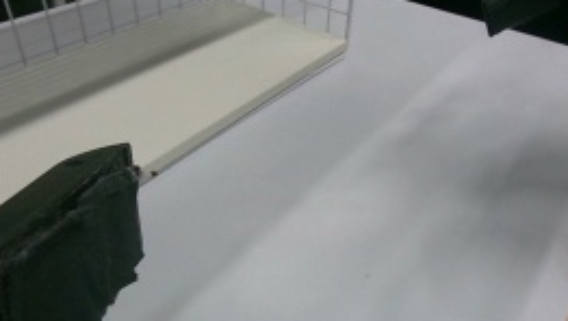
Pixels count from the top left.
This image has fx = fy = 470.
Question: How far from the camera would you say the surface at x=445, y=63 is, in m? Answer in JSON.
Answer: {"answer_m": 0.419}

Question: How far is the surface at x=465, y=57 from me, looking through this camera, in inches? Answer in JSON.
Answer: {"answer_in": 17.0}

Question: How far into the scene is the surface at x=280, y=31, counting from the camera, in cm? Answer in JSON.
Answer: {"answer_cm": 42.3}

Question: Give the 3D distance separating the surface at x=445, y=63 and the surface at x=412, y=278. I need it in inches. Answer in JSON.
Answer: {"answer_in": 9.9}

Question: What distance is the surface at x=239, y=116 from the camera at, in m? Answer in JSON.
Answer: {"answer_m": 0.330}

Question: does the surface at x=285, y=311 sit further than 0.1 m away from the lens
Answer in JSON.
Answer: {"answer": true}

